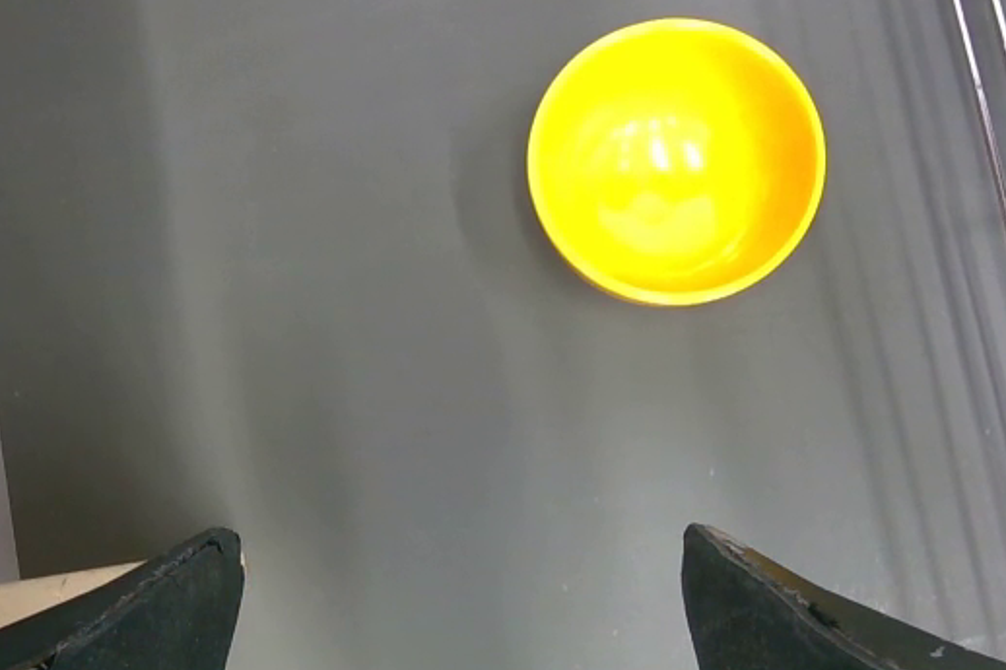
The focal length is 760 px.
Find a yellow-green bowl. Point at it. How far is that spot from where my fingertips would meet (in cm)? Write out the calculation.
Where the fingertips would meet: at (457, 545), depth: about 14.9 cm
Yellow-green bowl: at (678, 150), depth: about 32.0 cm
Ahead = object depth - fingertip depth = 32.0 - 14.9 = 17.1 cm
Right of the fingertips: about 9.5 cm
Down from the fingertips: about -14.5 cm
Straight-line distance = sqrt(ahead^2 + right^2 + down^2) = sqrt(17.1^2 + 9.5^2 + (-14.5)^2) = 24.3 cm
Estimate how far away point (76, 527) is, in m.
0.355
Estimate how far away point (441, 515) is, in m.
0.341
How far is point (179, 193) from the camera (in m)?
0.362
